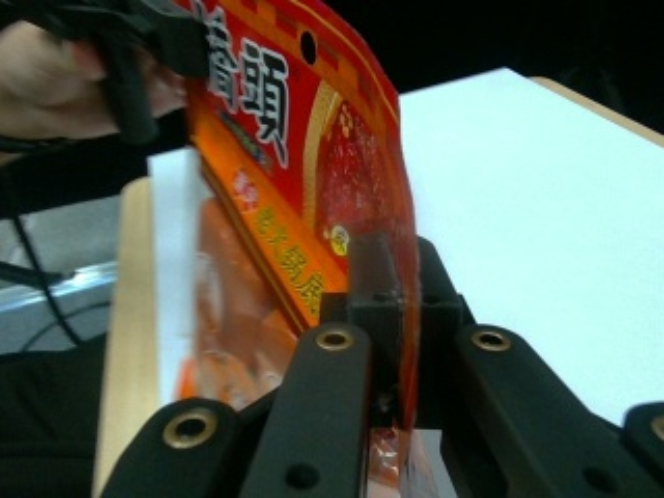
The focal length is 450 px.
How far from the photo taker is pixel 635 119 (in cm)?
138.0

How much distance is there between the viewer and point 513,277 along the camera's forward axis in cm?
33.8

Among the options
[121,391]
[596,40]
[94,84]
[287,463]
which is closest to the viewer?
[287,463]

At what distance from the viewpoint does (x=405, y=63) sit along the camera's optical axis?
50.60 inches

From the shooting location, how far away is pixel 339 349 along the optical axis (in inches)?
2.72

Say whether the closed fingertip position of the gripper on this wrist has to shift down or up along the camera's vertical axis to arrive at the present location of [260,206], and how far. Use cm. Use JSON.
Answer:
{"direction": "up", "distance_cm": 2.4}

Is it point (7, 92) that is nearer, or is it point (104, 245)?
point (7, 92)

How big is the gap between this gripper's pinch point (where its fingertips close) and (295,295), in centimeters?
7.4

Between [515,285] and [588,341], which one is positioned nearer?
[588,341]

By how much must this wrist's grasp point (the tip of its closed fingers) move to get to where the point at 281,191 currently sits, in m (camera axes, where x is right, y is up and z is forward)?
(-0.031, 0.028, 0.062)

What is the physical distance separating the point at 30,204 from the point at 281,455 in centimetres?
167.5

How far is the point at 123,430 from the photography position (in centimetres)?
29.2

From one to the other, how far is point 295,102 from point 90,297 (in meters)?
1.403

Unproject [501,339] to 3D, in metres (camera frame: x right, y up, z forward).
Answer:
(0.027, -0.015, 0.072)

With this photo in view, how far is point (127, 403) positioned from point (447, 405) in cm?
28.9

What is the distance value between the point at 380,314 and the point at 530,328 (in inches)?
10.20

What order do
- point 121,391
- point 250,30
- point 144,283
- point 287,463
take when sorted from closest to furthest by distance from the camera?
1. point 287,463
2. point 250,30
3. point 121,391
4. point 144,283

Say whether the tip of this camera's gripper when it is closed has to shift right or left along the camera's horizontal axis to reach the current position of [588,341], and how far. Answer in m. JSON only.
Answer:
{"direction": "right", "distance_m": 0.155}

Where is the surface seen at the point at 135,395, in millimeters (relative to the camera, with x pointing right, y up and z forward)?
(-134, -100, 311)

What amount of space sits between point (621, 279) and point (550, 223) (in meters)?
0.075

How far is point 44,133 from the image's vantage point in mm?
296

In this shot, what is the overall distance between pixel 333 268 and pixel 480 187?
1.004 feet

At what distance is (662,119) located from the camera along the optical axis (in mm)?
1325

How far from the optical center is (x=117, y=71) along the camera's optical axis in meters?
0.228

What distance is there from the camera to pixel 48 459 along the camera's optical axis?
0.978 feet

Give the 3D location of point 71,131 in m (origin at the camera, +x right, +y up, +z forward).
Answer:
(-0.167, 0.075, 0.292)
